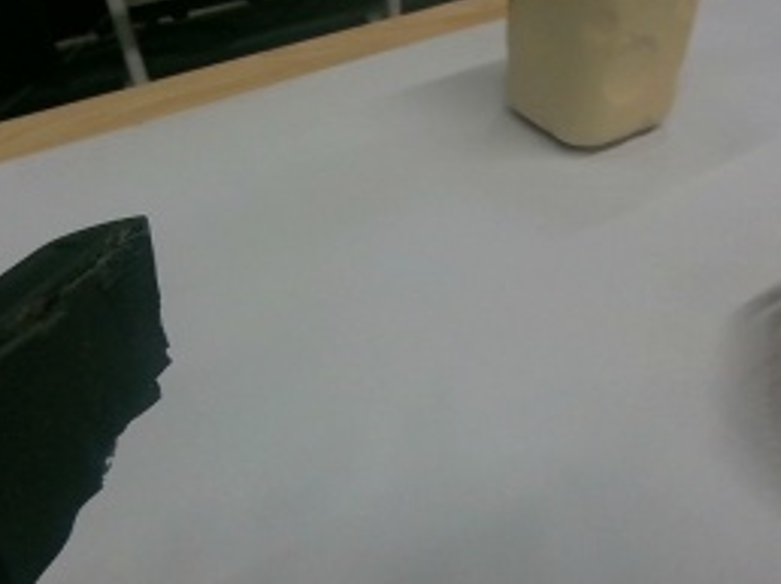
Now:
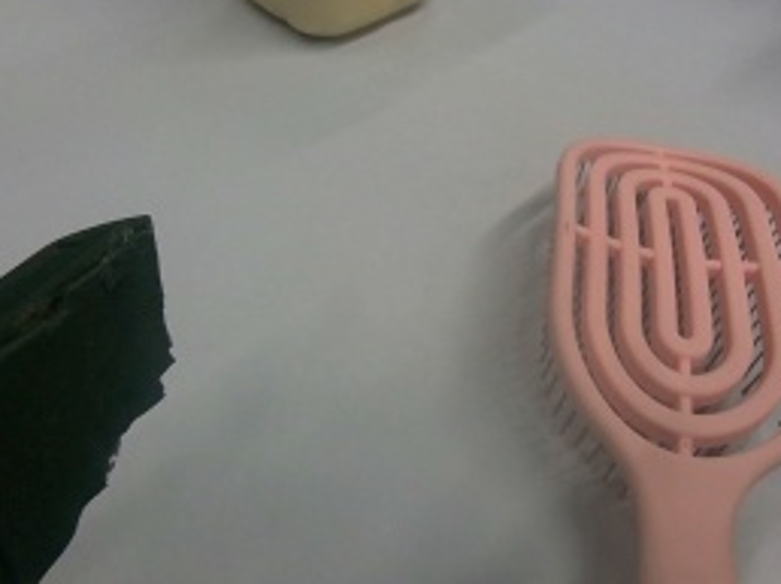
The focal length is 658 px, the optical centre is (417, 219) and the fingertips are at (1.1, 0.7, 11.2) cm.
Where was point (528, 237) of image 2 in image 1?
[769, 321]
